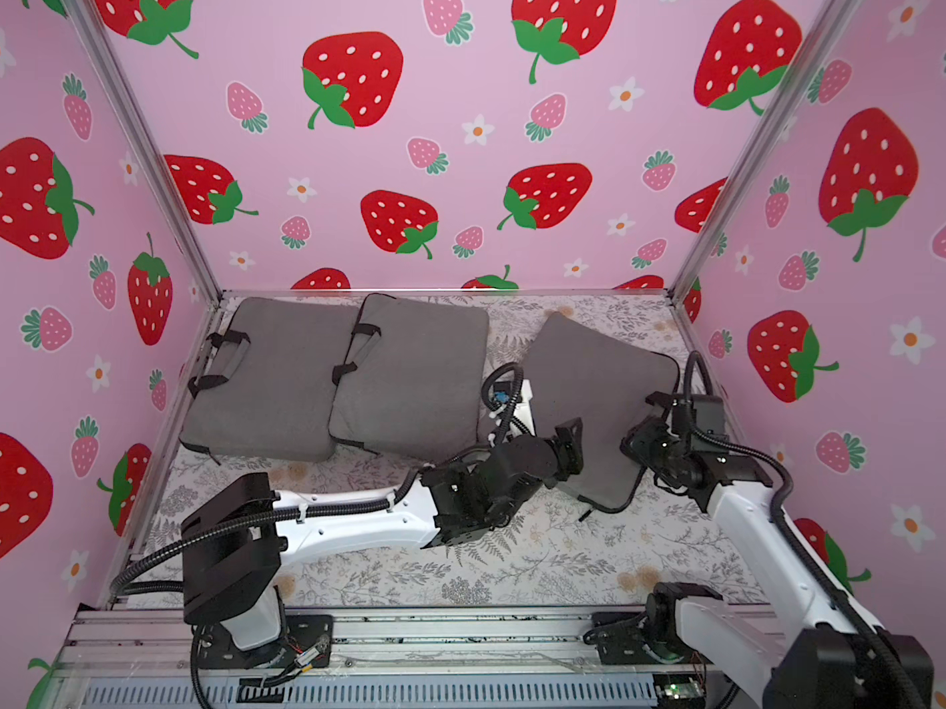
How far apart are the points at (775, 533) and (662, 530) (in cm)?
39.2
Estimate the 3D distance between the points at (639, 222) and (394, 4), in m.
0.69
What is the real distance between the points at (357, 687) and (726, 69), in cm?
119.4
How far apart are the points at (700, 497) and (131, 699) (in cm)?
84.2
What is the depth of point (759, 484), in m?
0.56
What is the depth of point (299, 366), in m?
1.04
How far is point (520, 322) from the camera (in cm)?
118.3
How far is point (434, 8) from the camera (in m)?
0.80
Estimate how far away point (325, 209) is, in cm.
109.1
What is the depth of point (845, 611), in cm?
42.1
